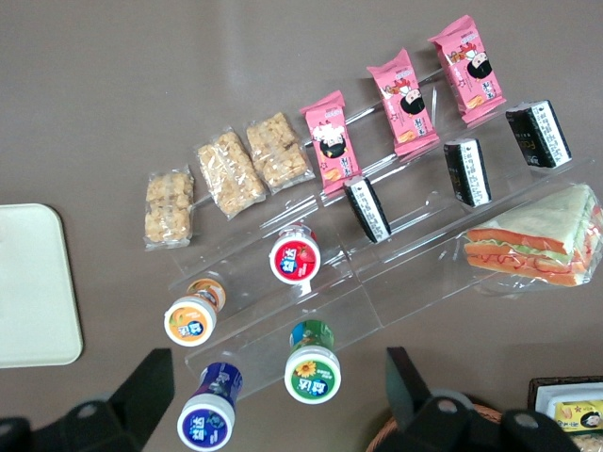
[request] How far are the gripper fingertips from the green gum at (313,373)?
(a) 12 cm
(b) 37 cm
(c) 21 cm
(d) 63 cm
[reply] c
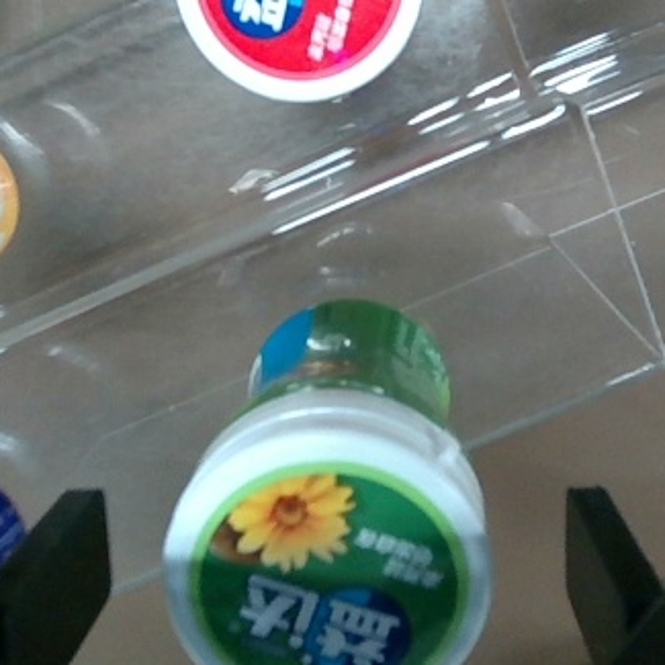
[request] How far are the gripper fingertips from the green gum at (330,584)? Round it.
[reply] 3 cm.
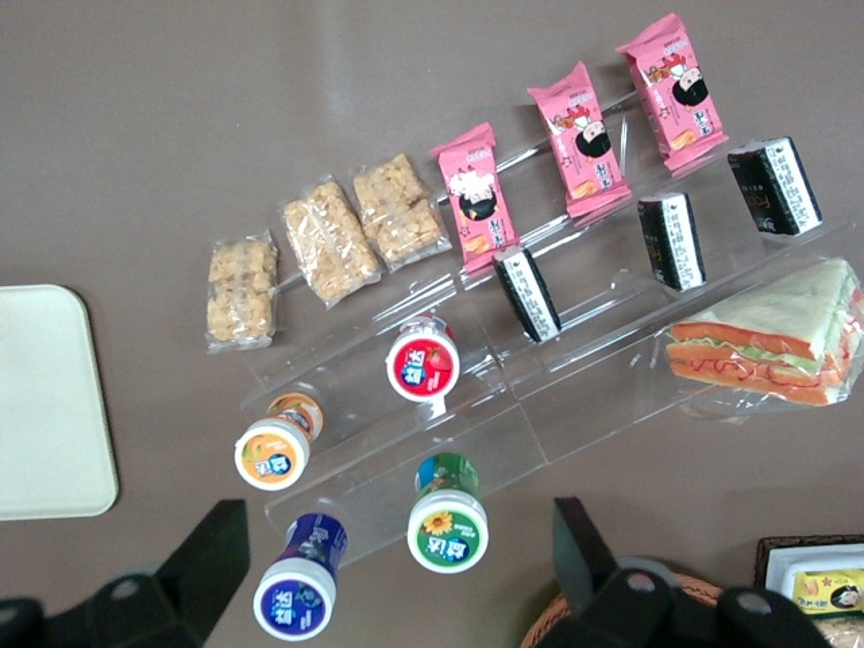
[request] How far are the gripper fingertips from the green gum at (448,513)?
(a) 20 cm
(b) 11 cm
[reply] a
